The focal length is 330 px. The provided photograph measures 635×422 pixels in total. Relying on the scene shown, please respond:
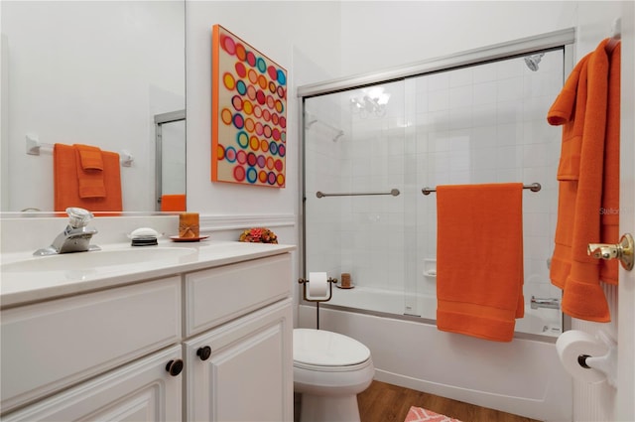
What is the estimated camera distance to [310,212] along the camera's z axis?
2.21 meters

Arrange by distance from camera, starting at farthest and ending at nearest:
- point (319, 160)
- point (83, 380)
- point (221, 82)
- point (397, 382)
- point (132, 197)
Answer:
1. point (319, 160)
2. point (397, 382)
3. point (221, 82)
4. point (132, 197)
5. point (83, 380)

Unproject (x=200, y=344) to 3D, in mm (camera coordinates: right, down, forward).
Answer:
(-266, 303, 749)

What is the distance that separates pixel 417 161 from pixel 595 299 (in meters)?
1.33

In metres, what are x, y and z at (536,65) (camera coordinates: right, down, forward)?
(1.11, -0.74, 1.67)

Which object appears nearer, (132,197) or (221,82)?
(132,197)

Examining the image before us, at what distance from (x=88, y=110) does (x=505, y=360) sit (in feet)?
6.59

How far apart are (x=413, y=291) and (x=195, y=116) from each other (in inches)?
61.6

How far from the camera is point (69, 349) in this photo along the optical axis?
518mm

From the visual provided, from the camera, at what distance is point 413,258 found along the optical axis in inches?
83.2

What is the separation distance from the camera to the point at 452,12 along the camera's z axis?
7.93ft

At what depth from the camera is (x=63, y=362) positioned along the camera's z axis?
511 mm

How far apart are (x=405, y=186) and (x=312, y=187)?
610 millimetres

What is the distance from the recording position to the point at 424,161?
6.60 ft

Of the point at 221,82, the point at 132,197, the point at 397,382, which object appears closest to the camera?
the point at 132,197

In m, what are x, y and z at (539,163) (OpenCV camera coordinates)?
(1.15, -0.25, 1.70)

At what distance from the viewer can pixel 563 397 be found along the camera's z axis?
1485mm

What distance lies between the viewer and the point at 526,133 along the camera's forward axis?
5.90 feet

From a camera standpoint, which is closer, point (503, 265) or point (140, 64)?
point (140, 64)

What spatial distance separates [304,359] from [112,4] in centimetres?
146

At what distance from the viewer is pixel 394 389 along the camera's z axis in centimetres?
178

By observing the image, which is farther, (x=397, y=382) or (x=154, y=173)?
(x=397, y=382)

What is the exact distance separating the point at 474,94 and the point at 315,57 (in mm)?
1139
